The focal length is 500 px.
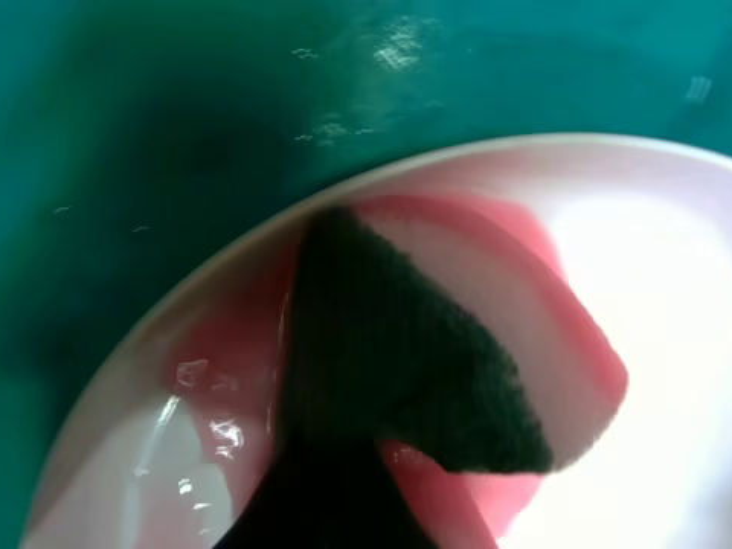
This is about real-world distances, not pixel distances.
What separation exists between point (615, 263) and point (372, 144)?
0.181 ft

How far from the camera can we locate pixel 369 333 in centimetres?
8.9

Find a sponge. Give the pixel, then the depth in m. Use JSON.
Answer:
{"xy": [417, 351], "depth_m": 0.091}

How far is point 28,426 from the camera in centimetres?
9.5

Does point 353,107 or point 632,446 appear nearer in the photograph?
point 353,107

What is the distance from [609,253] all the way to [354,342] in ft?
0.181

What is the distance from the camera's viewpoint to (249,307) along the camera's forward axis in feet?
0.304

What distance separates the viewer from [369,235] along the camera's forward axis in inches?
3.53

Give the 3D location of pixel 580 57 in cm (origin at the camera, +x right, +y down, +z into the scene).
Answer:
(4.0, -4.0, 9.5)

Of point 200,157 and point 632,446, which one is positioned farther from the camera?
point 632,446

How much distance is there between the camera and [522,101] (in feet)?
0.311

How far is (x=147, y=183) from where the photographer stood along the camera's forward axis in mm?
86

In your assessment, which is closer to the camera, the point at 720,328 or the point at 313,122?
the point at 313,122

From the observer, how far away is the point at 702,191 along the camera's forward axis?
0.099 meters

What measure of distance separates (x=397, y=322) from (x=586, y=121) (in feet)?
0.176

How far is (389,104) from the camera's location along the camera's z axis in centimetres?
9.0

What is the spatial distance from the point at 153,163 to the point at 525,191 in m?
0.068

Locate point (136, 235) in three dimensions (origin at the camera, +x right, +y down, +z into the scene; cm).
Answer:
(-4.2, -0.7, 8.8)
